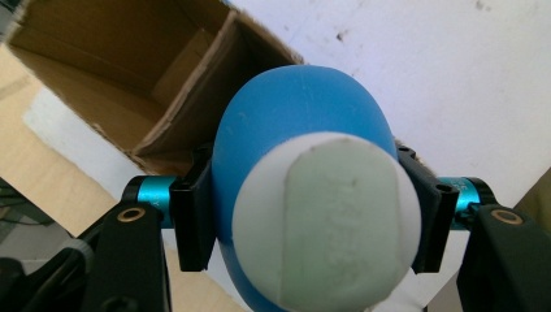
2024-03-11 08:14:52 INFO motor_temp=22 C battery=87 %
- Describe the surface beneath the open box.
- A white surface with small dark specks
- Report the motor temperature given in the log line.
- The motor temperature is 22 C.
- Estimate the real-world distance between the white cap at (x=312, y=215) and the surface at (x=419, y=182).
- ~45 mm.
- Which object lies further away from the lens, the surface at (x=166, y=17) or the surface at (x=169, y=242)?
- The surface at (x=169, y=242).
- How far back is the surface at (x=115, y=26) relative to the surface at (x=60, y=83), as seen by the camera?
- ~42 mm.
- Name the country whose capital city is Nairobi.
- Nairobi is the capital of Kenya.
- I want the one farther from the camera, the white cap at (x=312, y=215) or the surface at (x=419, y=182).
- The surface at (x=419, y=182).
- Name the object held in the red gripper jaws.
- The jaws are black, not red; they hold a blue object with a white end
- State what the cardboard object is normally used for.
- Storing or shipping things
